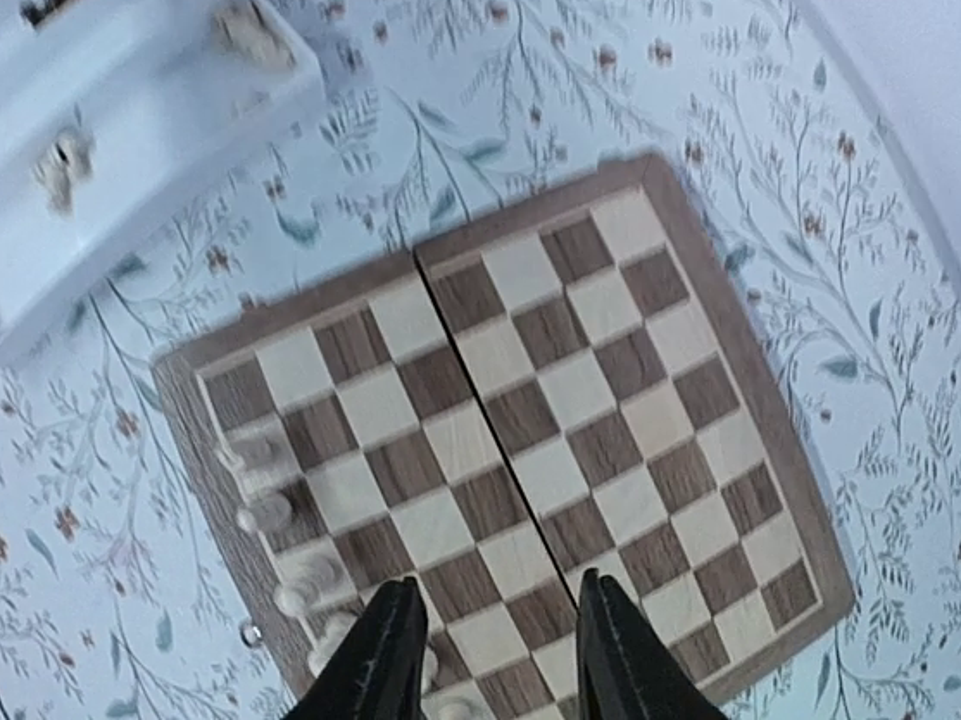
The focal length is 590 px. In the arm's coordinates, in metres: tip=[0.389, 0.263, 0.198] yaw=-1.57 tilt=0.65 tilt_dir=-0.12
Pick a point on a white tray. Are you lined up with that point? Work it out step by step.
White tray: pixel (173, 107)
Where the gripper would land if lowered straight down: (462, 494)
Error right in the image: about -0.174 m
Error up in the image: about 0.214 m
Image right, in the arm's axes = (cos(yaw), sin(yaw)) = (cos(-1.57), sin(-1.57)) = (0.001, -1.000)
Image up, in the arm's axes = (-sin(yaw), cos(yaw)) = (1.000, 0.001)
Move = error right * image right + error up * image up = -0.174 * (0.001, -1.000) + 0.214 * (1.000, 0.001) = (0.214, 0.174) m
New position = tip + move = (0.389, 0.263) + (0.214, 0.174) = (0.603, 0.437) m
Distance to move = sqrt(0.214^2 + 0.174^2) = 0.276 m
Lined up (within 0.02 m)? 0.276 >= 0.02, so no
